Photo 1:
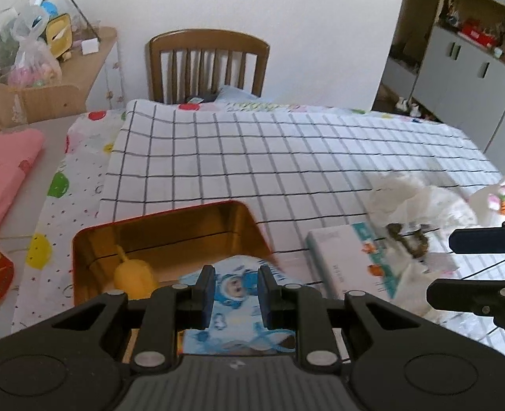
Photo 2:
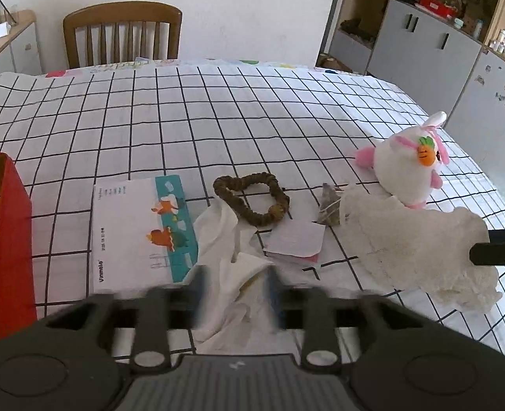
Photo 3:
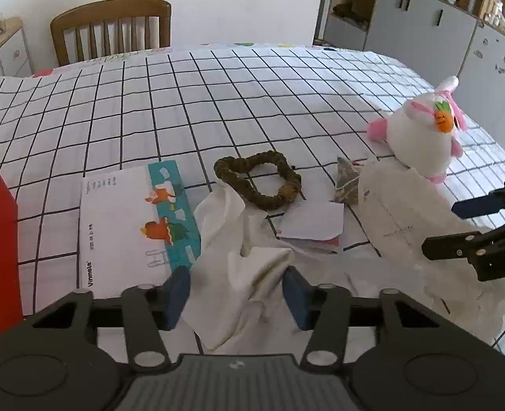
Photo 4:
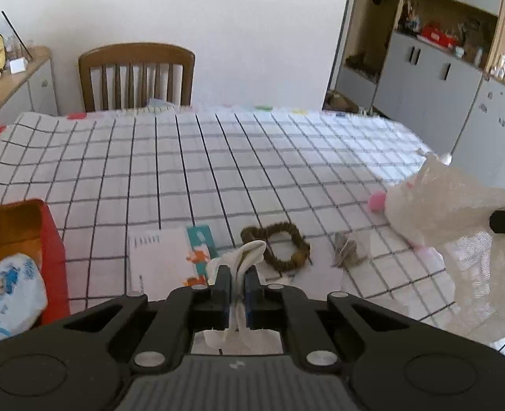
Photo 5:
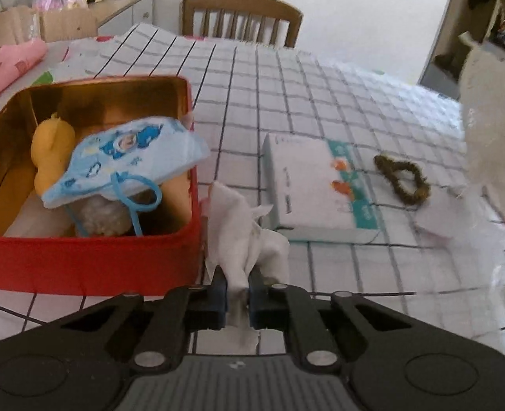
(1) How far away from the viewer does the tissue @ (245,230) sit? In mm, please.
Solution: 135 mm from the camera.
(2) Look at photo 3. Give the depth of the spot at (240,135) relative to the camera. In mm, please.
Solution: It's roughly 306 mm from the lens.
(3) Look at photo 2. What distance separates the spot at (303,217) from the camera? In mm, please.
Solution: 292 mm or so.
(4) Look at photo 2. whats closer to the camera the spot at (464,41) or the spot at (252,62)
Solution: The spot at (252,62) sits closer.
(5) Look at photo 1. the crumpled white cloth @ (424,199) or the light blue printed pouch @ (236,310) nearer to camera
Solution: The light blue printed pouch is closest.
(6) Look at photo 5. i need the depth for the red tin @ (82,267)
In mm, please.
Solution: I'd estimate 136 mm.
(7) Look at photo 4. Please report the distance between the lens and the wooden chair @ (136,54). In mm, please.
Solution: Looks like 903 mm.
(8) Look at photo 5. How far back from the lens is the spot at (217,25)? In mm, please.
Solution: Depth: 987 mm.
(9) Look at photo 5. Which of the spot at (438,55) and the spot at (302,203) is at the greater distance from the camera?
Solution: The spot at (438,55) is further.
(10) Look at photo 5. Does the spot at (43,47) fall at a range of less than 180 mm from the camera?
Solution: No
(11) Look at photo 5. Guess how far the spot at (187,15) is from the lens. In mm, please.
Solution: The camera is 923 mm from the spot at (187,15).
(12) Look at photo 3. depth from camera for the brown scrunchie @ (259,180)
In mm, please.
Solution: That's 264 mm.
